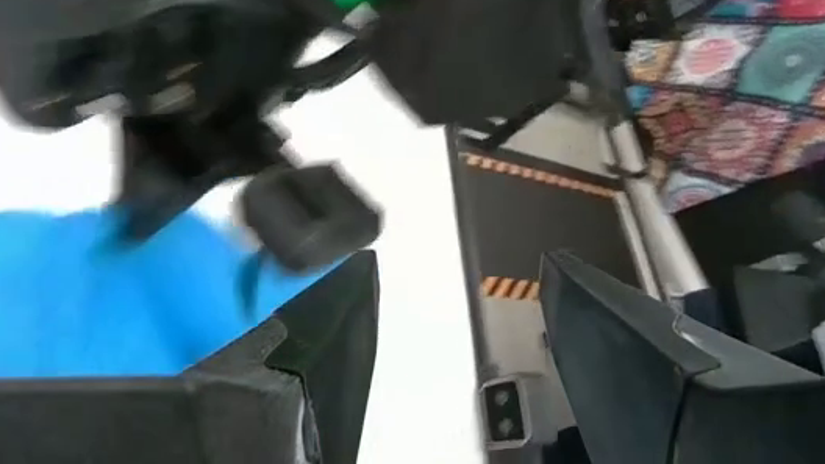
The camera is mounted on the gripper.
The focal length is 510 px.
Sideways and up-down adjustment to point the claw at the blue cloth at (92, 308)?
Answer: 7.4 in left, 4.1 in down
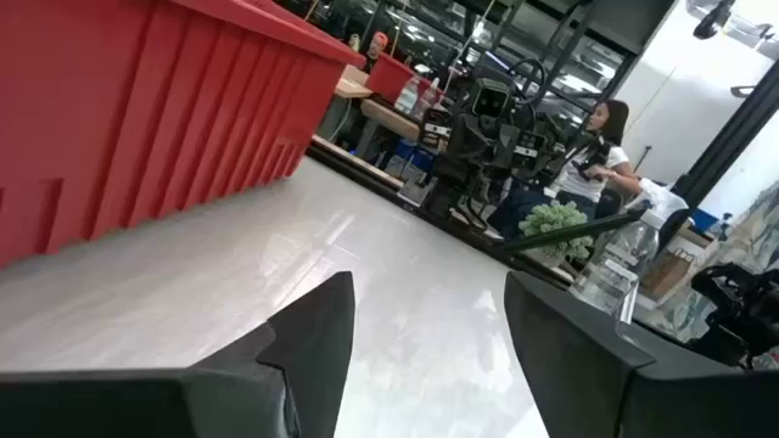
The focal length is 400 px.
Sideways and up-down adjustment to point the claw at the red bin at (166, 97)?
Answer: 6.5 in left, 1.7 in up
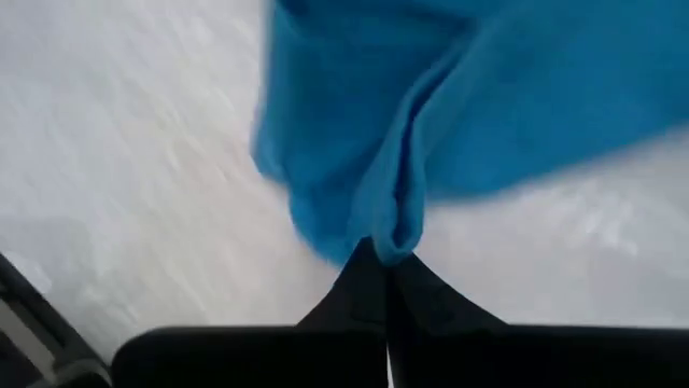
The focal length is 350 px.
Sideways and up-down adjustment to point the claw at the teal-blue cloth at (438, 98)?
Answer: 1.2 in right, 1.7 in up
